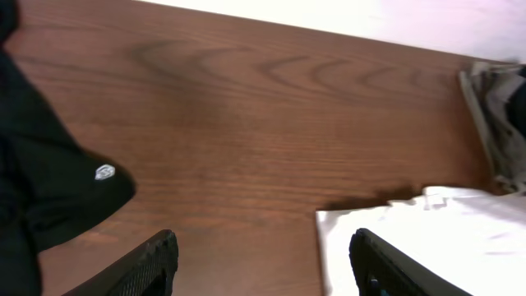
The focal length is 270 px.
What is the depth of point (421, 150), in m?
0.502
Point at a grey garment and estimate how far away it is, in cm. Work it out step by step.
Location: (491, 81)
Edge pixels: (492, 64), (492, 173)
Apparent size = 173 - 64 = 109 px
Actual size ≈ 24.1 cm
Depth = focal length * actual size / apparent size = 270 * 24.1 / 109 = 59.7 cm
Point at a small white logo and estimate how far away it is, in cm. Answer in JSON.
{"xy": [104, 173], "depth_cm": 30.3}
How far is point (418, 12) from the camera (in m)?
0.500
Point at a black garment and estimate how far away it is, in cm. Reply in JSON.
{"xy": [64, 188], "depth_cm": 29.0}
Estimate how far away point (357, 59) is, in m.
0.526
